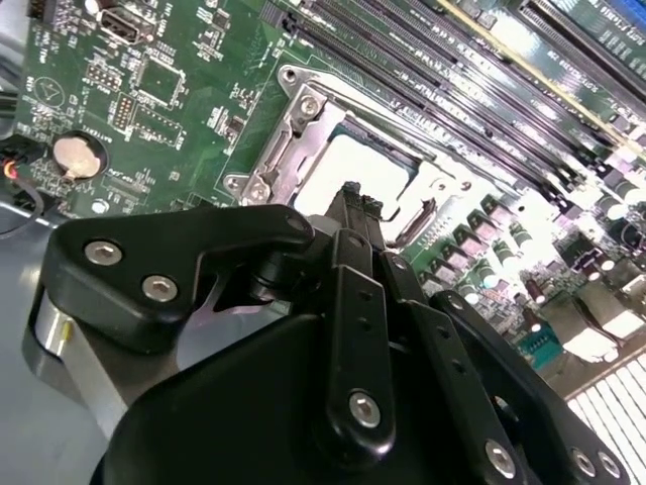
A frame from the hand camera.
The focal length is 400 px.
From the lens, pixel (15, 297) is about 16.3 cm away.
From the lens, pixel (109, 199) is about 19.6 cm away.
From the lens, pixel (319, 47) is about 15.4 cm away.
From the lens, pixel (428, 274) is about 21.3 cm away.
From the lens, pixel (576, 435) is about 8.3 cm away.
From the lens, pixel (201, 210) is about 9.5 cm away.
